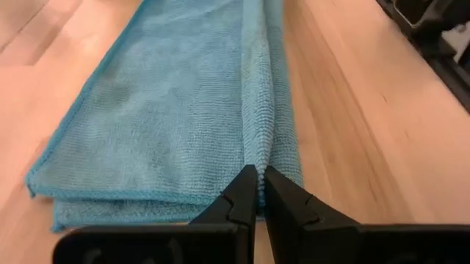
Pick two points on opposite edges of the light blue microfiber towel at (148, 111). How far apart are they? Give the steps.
True size ≈ 14.8 cm
Edge pixels: (64, 118), (290, 100)
Size in the image = √((290 - 64)² + (118 - 100)²) = 227 px
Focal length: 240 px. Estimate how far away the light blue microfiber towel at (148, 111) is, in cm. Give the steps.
Distance = focal length × true size / size in the image = 240 × 14.8 / 227 = 15.6 cm
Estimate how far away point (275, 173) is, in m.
0.095
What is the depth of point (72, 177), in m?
0.130
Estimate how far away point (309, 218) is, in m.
0.060
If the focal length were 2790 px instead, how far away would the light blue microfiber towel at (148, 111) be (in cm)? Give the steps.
Distance = focal length × true size / size in the image = 2790 × 14.8 / 227 = 181.9 cm
